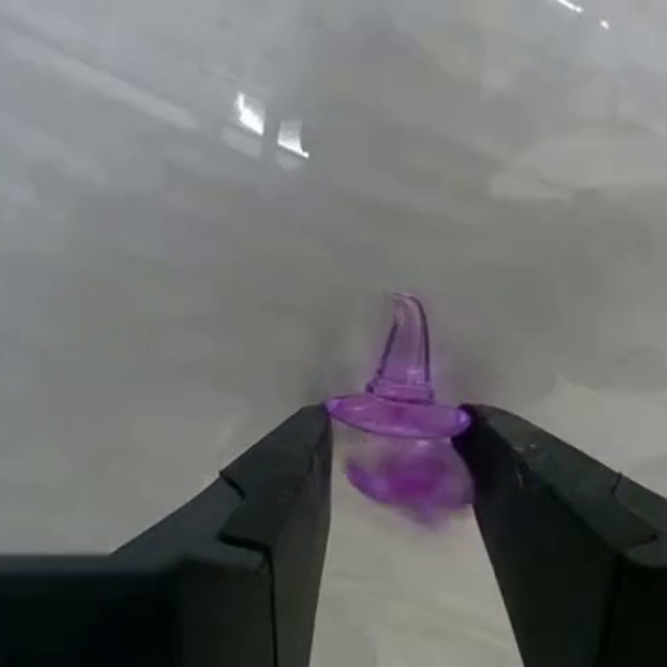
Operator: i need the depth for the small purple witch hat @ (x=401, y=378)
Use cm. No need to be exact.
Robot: 10 cm, roughly.
